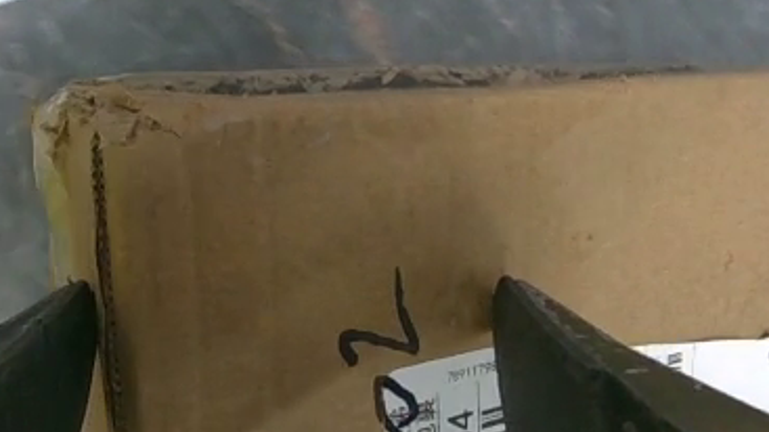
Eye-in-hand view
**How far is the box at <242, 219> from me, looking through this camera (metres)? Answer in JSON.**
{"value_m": 0.139}

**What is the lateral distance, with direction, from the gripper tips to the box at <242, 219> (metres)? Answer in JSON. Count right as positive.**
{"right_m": -0.008}

